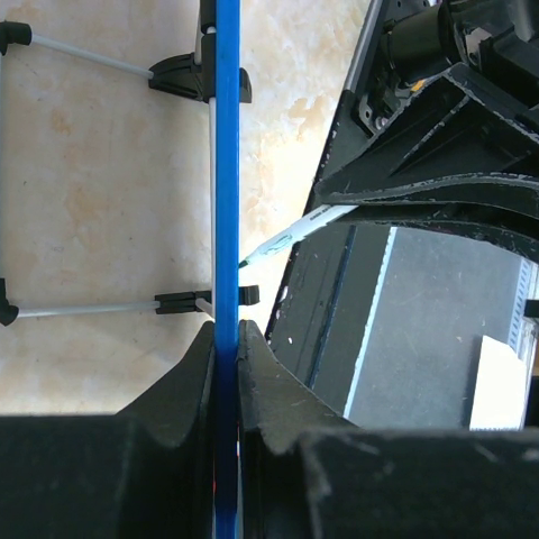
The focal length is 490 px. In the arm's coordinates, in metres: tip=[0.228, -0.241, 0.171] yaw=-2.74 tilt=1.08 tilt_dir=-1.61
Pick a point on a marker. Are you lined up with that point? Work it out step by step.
Marker: at (325, 213)
Where the gripper would land if it went straight down: (52, 314)
Error right in the picture ≈ 0.097 m
Error up in the picture ≈ 0.052 m
Picture right, in the arm's axes = (cos(yaw), sin(yaw)) = (cos(-2.74), sin(-2.74)) = (-0.920, -0.391)
Picture up, in the arm's axes = (-sin(yaw), cos(yaw)) = (0.391, -0.920)
Move = error right × picture right + error up × picture up = 0.097 × (-0.920, -0.391) + 0.052 × (0.391, -0.920) = (-0.069, -0.086) m
New position = tip + move = (0.228, -0.241) + (-0.069, -0.086) = (0.159, -0.327) m
Length of the move = √((-0.069)² + (-0.086)²) = 0.110 m
Lined up (within 0.02 m)? 0.110 ≥ 0.02, so no
